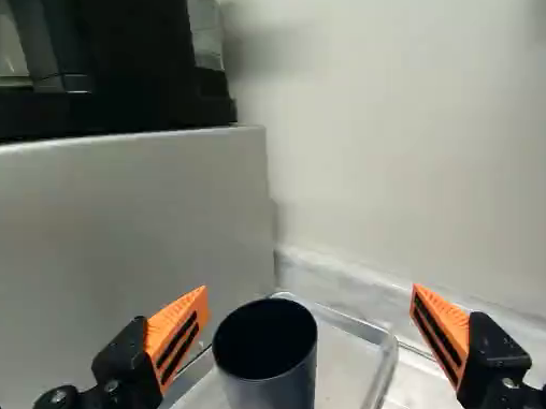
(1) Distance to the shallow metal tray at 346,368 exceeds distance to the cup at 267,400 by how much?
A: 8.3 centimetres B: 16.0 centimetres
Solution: B
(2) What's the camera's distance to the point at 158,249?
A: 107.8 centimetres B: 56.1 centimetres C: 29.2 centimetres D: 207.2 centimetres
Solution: C
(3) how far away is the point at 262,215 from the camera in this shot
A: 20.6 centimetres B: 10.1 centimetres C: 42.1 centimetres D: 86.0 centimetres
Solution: C
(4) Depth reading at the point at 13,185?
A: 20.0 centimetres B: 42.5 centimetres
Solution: A
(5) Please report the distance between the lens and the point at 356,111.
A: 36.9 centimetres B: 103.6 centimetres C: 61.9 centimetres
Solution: A
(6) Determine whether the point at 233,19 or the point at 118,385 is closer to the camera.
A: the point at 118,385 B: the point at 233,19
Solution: A
